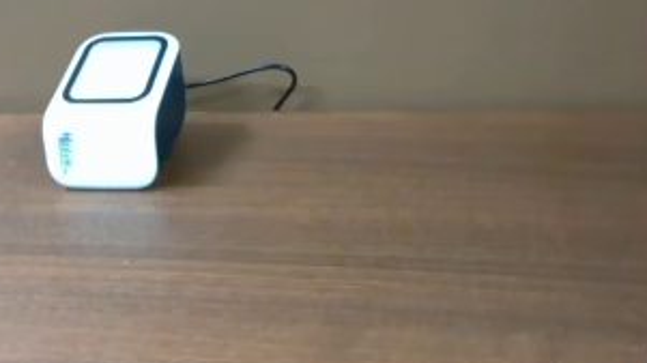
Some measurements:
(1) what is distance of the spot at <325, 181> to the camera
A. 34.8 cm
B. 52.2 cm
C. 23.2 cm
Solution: B
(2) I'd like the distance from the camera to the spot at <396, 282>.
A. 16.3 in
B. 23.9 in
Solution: A
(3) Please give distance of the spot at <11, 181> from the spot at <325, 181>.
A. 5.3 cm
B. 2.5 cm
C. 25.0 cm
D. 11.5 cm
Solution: C
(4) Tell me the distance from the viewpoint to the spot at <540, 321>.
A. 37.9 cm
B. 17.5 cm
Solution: A
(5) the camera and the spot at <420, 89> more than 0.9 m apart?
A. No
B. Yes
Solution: A
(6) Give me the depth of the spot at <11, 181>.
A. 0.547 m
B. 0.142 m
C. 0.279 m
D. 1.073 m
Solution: A
